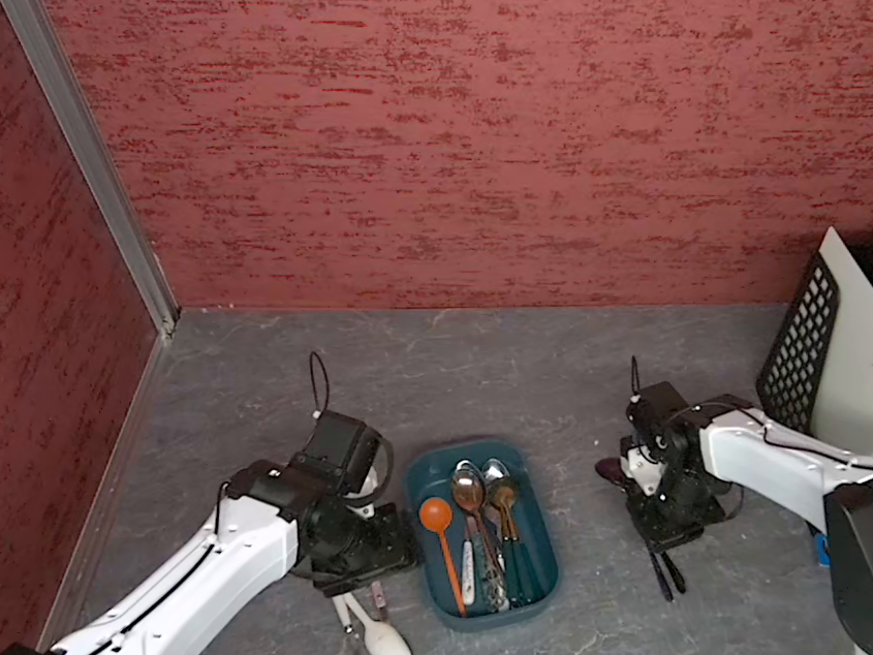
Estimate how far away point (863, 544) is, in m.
0.52
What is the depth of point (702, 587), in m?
0.94
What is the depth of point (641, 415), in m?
0.84
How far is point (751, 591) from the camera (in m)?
0.93
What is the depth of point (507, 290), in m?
1.23
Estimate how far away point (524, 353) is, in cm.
117.7
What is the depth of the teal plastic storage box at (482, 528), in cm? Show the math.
Real span ≈ 23.8 cm
Opposite edges: (462, 436), (502, 621)
Span in the image = sqrt((502 - 462)^2 + (621 - 436)^2) = 189 px
Focal length ≈ 750 px
Depth = focal length * real span / span in the image = 750 * 23.8 / 189 = 94.4 cm
